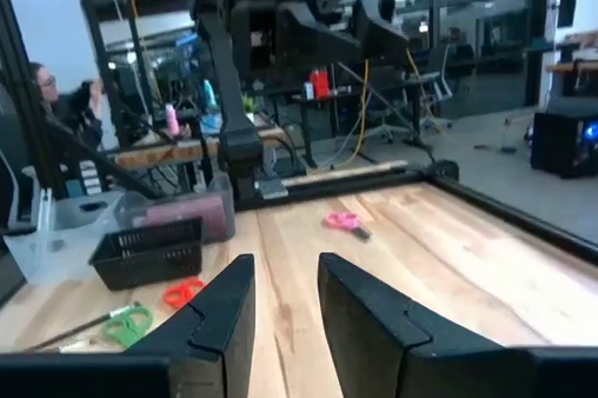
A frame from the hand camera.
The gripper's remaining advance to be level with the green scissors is 10 inches.
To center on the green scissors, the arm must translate left.
